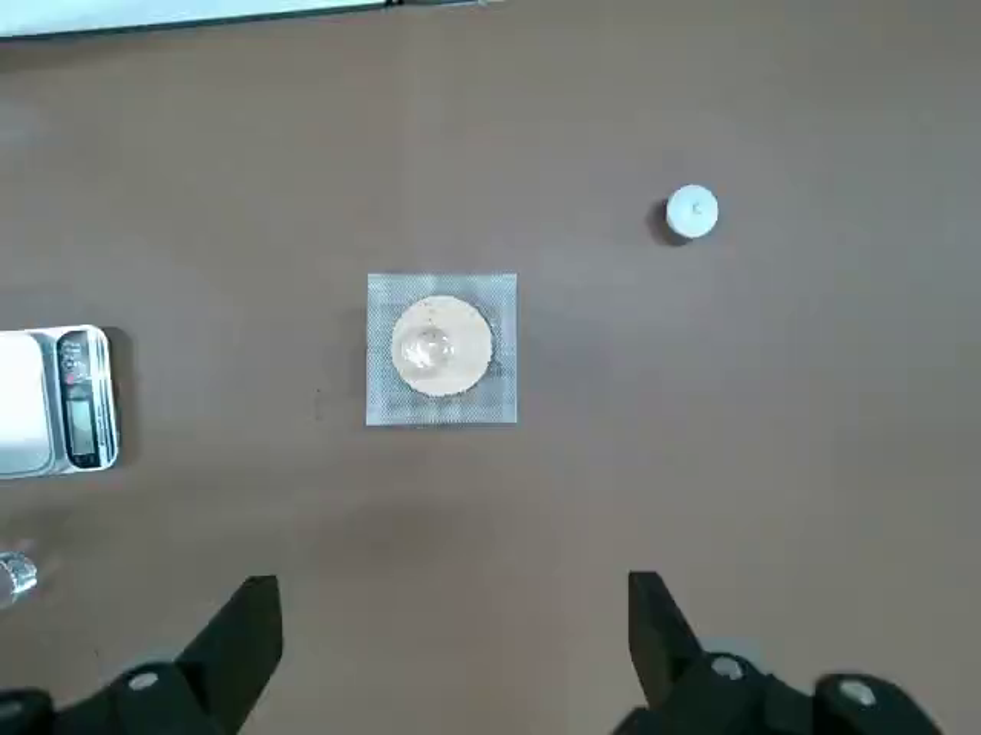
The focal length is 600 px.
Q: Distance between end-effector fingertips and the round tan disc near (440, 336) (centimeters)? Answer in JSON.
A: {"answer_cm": 34.6}
